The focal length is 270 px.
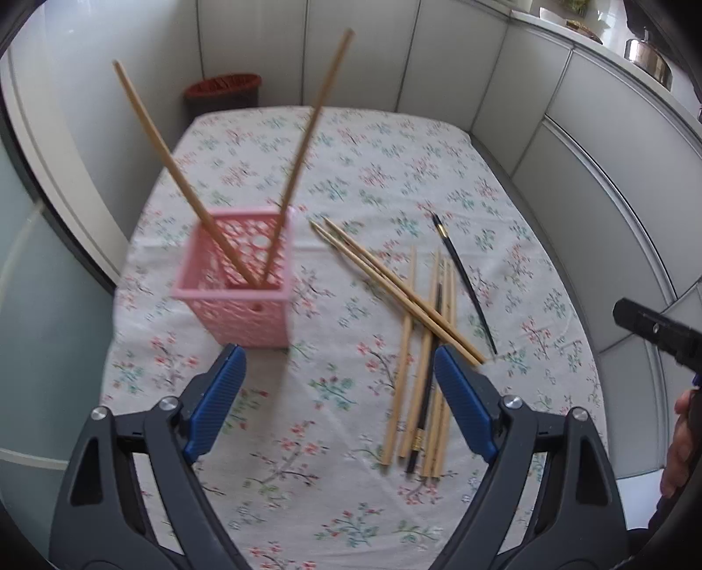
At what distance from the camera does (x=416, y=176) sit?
0.393 meters

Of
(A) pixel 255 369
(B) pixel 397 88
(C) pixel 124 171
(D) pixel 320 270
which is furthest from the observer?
(B) pixel 397 88

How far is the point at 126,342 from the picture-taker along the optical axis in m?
0.207

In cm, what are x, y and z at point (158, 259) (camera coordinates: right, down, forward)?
(-21.2, -1.9, 26.6)

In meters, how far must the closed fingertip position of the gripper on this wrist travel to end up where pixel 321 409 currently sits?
0.110

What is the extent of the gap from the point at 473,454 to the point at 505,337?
0.136m

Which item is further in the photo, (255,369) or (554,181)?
(554,181)

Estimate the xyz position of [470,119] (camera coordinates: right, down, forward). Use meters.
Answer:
(0.625, -0.748, 1.018)

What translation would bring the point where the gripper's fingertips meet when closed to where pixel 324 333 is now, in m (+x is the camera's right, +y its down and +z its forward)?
(-0.014, 0.018, 0.117)

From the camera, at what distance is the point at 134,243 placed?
0.274 metres

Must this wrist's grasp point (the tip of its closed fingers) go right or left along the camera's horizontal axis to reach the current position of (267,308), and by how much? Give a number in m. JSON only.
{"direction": "left", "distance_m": 0.046}

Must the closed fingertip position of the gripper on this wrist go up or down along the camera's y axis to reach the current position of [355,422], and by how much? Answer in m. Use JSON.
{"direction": "down", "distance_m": 0.089}

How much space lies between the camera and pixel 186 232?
0.954 ft

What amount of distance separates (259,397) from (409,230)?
25.5 cm

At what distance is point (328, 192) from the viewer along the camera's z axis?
34.9 cm

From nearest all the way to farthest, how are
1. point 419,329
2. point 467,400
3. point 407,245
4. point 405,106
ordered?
point 467,400
point 419,329
point 407,245
point 405,106

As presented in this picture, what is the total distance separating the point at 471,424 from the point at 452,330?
0.614 feet

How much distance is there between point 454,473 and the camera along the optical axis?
0.178 m

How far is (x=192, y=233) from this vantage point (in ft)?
0.564

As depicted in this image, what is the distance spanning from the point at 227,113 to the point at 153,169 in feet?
0.926

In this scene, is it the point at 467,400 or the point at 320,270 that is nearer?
the point at 467,400

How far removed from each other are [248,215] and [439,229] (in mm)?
246

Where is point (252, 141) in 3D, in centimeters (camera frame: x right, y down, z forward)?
(-14.5, -22.7, 40.0)

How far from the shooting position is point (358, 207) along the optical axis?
1.115 ft

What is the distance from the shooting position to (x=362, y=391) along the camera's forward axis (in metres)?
0.219

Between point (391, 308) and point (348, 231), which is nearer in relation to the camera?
point (391, 308)

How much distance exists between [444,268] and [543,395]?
199mm
